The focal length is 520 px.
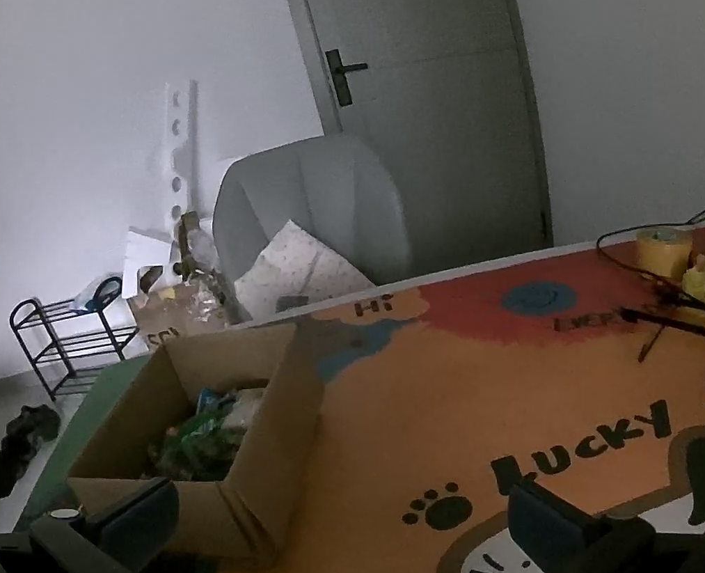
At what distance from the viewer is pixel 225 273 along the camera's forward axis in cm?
122.7

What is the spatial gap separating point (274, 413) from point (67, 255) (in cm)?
214.8

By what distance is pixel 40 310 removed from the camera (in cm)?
219.9

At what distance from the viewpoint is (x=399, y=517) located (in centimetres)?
36.4

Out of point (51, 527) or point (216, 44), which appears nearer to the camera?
point (51, 527)

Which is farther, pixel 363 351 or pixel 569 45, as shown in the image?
pixel 569 45

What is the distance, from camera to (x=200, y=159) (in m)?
2.00

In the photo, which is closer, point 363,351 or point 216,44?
point 363,351

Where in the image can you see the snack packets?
(202, 434)

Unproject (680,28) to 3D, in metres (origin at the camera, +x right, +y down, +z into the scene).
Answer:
(0.700, -0.586, 0.861)

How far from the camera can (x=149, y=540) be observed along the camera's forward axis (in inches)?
4.02

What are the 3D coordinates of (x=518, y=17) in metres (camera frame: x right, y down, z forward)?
(0.648, -1.083, 1.800)

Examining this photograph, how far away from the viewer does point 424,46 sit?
186.8 cm

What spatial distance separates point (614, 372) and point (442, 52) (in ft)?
5.72

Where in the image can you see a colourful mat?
(533, 399)

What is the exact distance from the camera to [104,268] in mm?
2151

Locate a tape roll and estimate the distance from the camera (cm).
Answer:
(662,250), 56.0 cm

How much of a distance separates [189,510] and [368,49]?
1891mm

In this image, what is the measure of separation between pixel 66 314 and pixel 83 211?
0.48 metres

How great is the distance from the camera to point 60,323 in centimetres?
227.6
